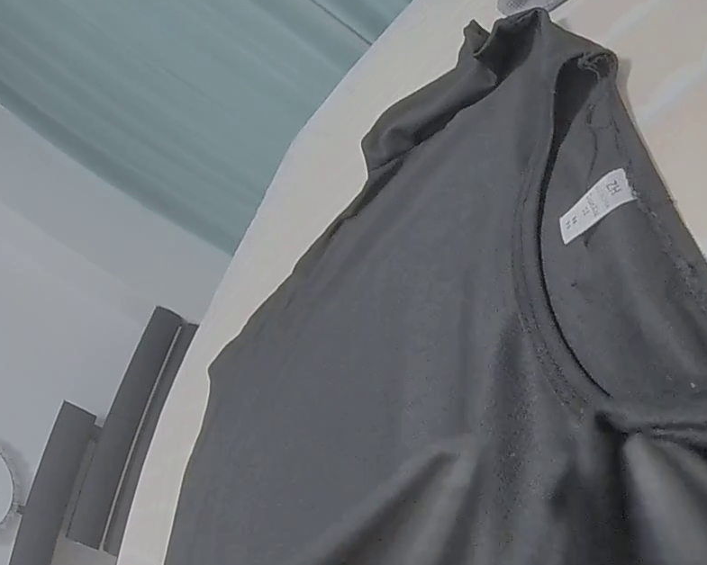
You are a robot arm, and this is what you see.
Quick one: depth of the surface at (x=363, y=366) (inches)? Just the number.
10.6

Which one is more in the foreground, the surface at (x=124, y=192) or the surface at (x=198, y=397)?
surface at (x=198, y=397)

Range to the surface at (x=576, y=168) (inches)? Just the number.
6.6

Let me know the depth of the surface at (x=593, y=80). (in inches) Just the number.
7.1

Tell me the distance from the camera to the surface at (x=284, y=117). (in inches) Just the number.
73.3

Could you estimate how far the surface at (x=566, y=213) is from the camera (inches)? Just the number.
6.3

